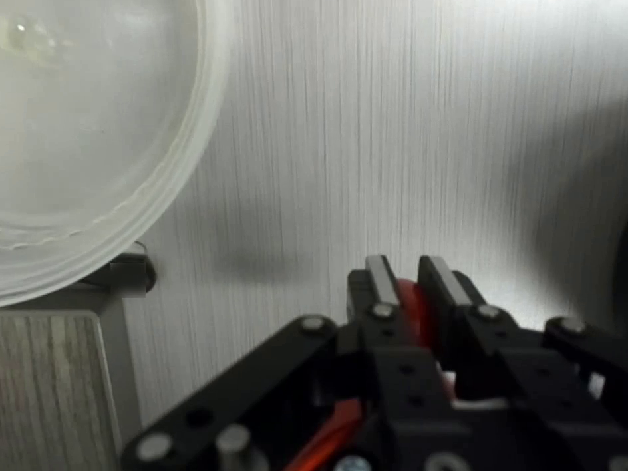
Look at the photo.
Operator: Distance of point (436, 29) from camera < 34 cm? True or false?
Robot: True
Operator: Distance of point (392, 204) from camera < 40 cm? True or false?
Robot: True
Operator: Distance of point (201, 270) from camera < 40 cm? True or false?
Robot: True
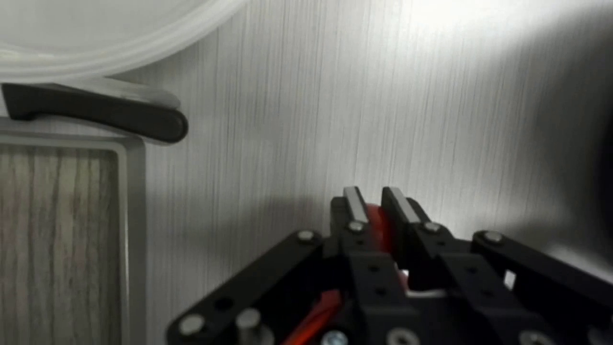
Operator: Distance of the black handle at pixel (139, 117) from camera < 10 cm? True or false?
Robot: False
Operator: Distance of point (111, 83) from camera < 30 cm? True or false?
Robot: True
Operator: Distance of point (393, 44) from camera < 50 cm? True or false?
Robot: True
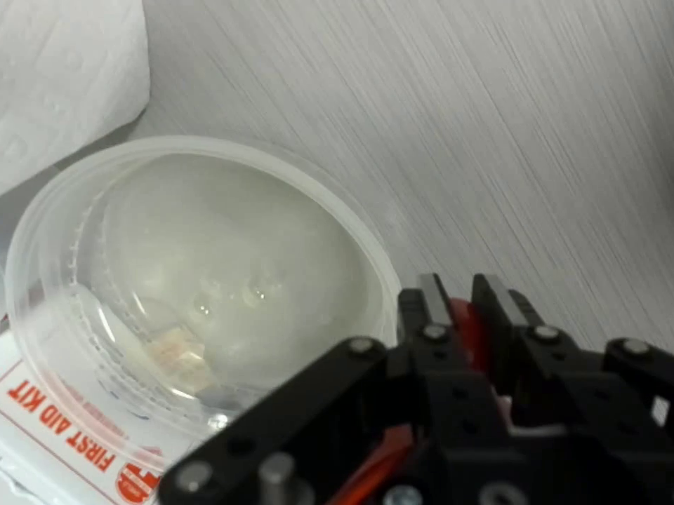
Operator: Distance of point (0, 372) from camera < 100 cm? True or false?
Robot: True
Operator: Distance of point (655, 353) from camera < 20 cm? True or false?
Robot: True
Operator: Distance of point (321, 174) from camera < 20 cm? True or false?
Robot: False
